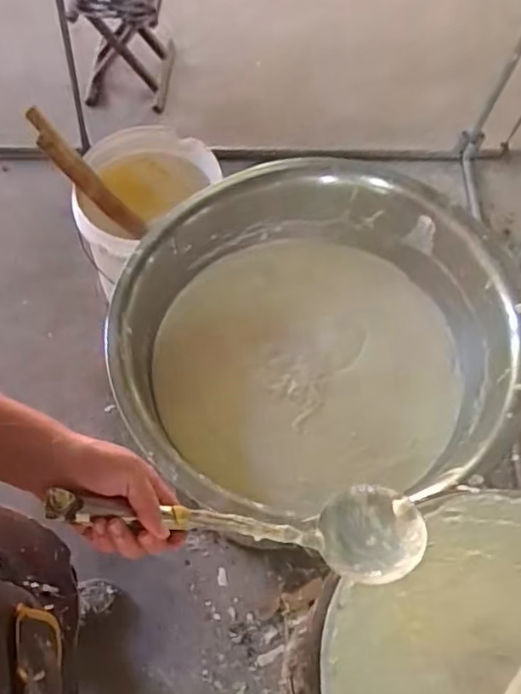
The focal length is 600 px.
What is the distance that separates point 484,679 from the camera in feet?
1.826

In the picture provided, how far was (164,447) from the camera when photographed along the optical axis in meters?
0.750

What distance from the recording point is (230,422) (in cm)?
90.1

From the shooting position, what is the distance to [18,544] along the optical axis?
27.07 inches

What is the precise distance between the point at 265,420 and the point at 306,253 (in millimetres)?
300

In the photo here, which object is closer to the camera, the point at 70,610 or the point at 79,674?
the point at 70,610

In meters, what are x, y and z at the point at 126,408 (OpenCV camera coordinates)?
(-0.177, 0.081, 0.766)

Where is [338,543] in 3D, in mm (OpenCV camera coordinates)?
(73, 187, 559)

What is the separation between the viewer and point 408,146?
7.156 ft

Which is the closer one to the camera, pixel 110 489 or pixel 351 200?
pixel 110 489

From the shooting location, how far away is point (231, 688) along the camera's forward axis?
123.4 cm

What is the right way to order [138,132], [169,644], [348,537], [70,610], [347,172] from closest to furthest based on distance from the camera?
[348,537]
[70,610]
[347,172]
[138,132]
[169,644]

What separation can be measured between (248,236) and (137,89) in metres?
1.371

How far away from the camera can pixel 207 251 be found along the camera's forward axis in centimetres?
100.2

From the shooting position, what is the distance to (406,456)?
0.889 m

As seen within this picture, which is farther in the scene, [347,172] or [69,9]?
[69,9]

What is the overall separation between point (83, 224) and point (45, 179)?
1004 millimetres

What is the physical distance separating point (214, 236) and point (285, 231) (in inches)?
4.94

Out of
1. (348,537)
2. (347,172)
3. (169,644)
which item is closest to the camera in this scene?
(348,537)

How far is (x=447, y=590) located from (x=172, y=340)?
1.773 feet

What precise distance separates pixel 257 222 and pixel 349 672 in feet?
2.290

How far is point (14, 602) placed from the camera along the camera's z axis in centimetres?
48.6

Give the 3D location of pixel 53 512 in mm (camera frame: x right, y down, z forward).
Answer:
(-144, 114, 389)
